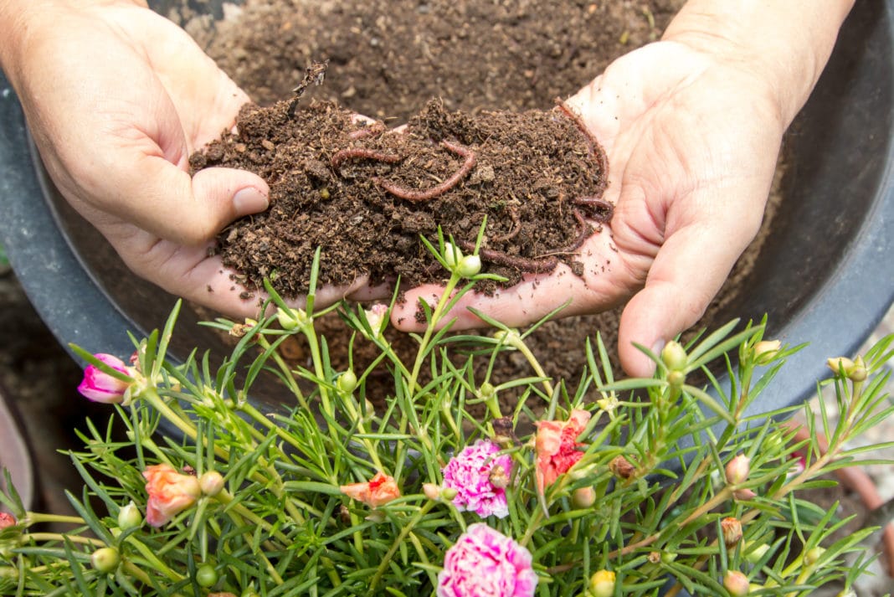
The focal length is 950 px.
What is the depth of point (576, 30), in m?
0.530
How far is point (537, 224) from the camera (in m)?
0.398
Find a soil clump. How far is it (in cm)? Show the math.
Pixel: (408, 193)
Opposite edges: (194, 164), (602, 186)
Span in the image = sqrt((602 - 194)**2 + (186 - 164)**2) = 409 px
Physical span ~ 17.0 cm
Depth = focal length * physical span / span in the image = 950 * 17.0 / 409 = 39.5 cm
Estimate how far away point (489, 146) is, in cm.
40.6
